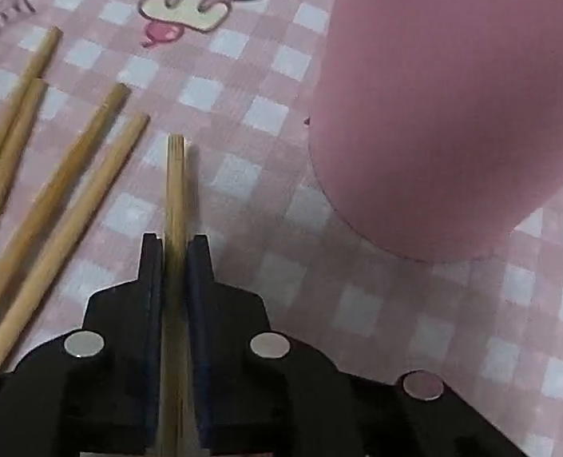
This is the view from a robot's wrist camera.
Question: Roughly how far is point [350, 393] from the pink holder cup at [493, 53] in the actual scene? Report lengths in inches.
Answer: 2.2 inches

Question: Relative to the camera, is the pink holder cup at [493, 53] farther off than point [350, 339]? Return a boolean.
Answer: false

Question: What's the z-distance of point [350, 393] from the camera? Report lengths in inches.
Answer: 3.0 inches

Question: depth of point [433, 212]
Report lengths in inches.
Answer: 4.6 inches

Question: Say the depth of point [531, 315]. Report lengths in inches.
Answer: 5.5 inches

